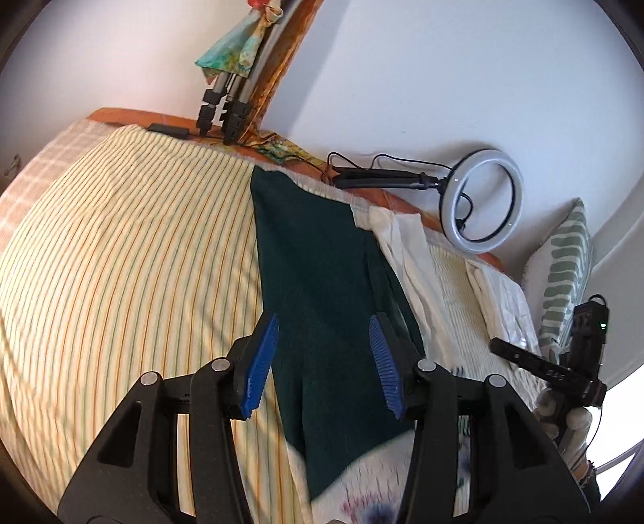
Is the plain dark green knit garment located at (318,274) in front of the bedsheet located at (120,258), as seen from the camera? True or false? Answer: false
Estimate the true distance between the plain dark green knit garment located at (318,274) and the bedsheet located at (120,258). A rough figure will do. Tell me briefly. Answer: It's about 189mm.
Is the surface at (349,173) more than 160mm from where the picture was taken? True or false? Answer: true
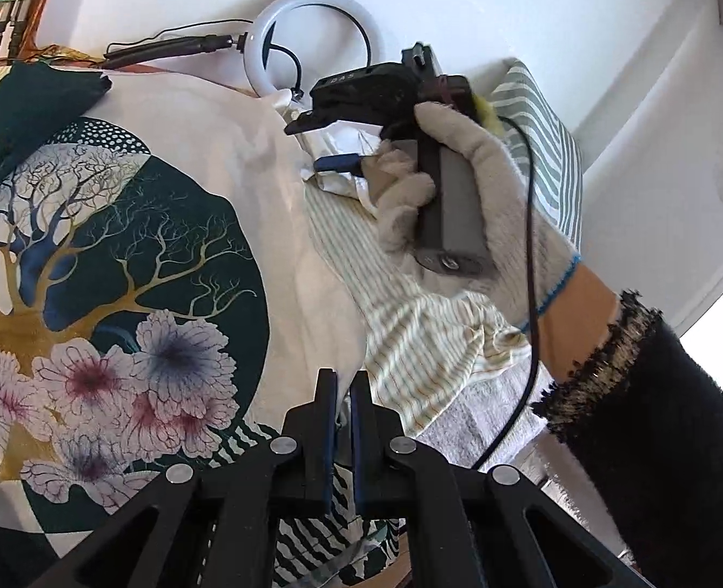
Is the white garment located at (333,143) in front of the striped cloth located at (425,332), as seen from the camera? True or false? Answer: false
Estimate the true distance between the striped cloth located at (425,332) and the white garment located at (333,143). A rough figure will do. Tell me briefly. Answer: It's about 234mm.
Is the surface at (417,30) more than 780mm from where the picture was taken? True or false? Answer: false
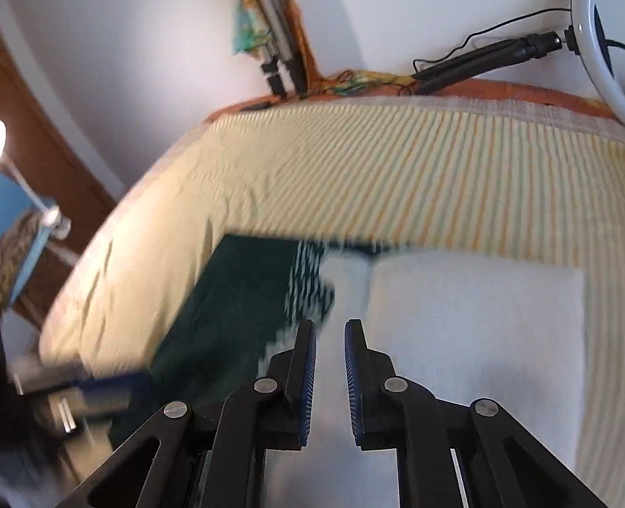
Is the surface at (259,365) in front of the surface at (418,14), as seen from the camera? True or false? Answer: true
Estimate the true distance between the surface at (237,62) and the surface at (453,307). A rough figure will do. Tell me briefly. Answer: It's about 631mm.
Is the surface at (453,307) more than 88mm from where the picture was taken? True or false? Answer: true
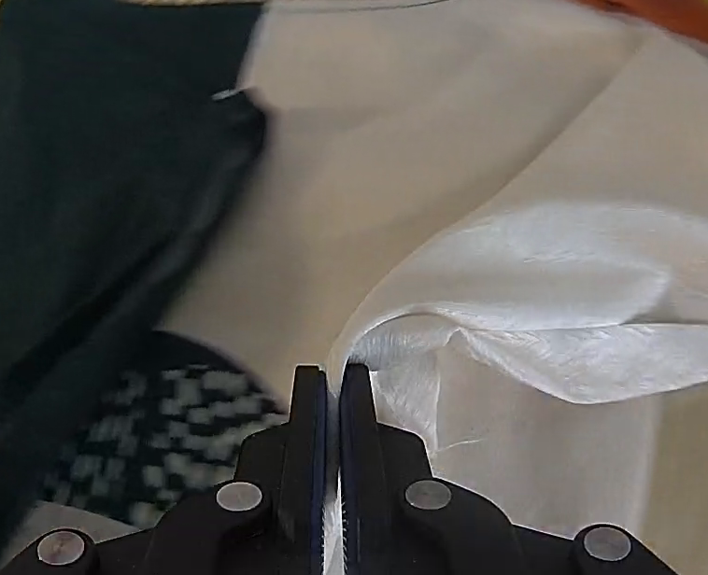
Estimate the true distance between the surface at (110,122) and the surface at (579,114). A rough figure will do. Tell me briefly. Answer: It's about 166mm.
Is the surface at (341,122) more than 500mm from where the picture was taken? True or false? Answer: false
